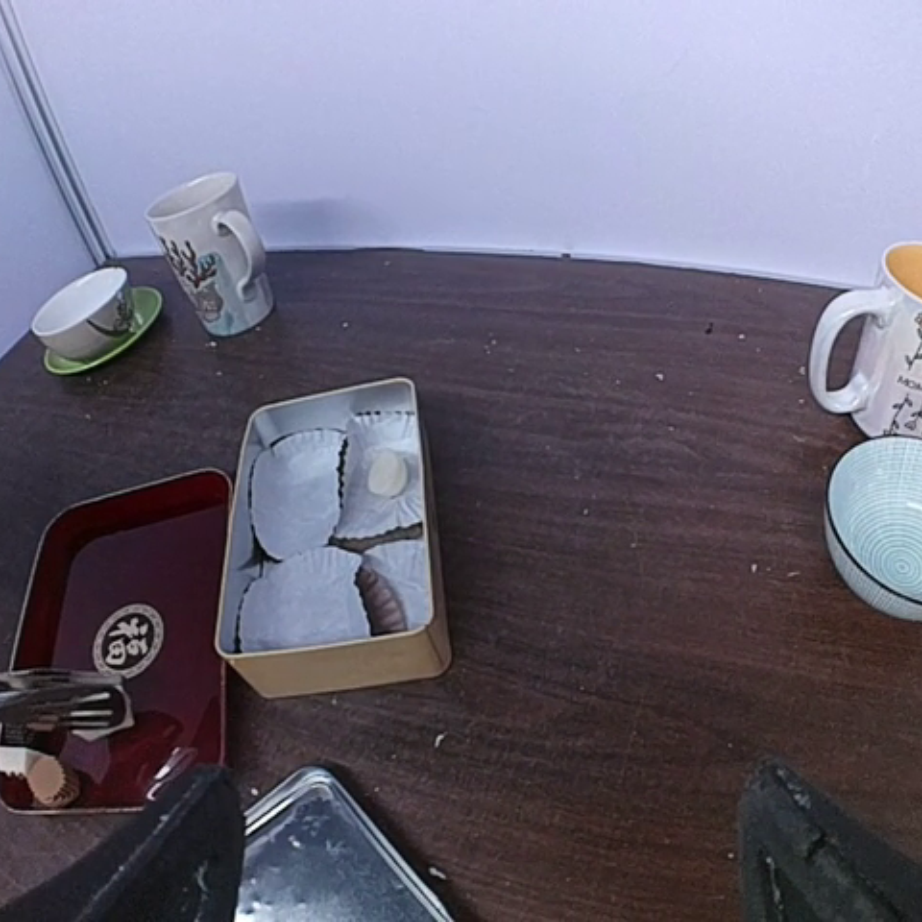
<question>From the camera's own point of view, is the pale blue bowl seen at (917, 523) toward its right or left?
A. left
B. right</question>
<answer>B.</answer>
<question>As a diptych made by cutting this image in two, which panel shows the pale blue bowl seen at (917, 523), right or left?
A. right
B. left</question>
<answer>A.</answer>
